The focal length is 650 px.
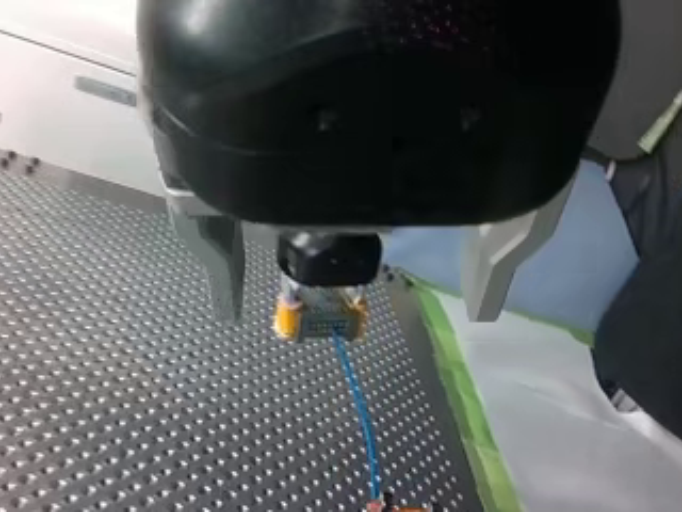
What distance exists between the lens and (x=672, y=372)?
2.905ft

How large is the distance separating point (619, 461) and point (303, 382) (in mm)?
396

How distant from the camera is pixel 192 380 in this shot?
574 millimetres

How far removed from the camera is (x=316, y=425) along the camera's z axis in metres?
0.588

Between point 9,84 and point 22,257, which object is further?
point 9,84

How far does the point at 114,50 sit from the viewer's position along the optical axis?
120.7cm

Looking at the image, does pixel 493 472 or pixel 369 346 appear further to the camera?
pixel 369 346

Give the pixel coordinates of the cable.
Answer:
[359,406]

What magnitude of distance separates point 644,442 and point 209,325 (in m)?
0.577

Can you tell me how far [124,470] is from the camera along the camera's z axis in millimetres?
460

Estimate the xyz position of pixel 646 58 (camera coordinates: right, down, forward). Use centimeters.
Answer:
(58.4, -37.7, 129.1)

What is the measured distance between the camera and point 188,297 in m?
0.689

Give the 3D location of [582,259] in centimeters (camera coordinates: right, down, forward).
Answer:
(43.5, 0.6, 119.8)

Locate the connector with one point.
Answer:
(320, 316)

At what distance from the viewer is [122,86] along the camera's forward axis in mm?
1233

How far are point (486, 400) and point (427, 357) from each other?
0.272 ft

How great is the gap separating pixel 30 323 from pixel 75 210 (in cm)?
23.7

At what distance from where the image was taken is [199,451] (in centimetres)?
50.4

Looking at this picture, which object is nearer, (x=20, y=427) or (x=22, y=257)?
(x=20, y=427)
